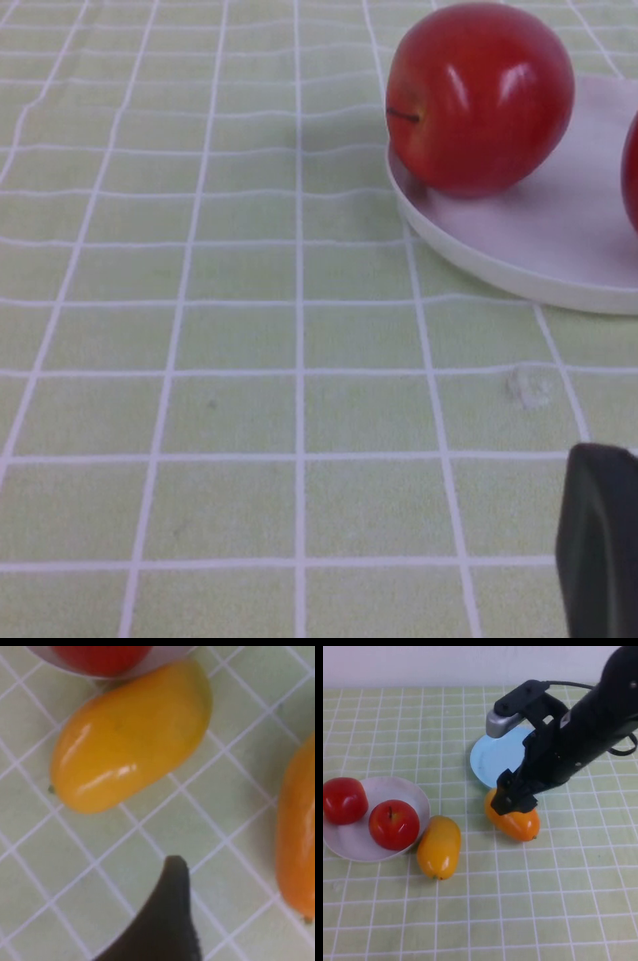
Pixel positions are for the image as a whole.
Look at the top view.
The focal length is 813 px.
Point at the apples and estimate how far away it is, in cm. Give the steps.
Position in the image: (480, 96)
Endpoints: (386, 101), (574, 101)
Size in pixels = 574 - 386 = 188 px
Physical size ≈ 7.9 cm
Distance from the camera = focal length · physical size / size in pixels = 813 · 7.9 / 188 = 34.2 cm
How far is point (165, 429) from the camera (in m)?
0.275
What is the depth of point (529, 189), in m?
0.384
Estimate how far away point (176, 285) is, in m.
0.332
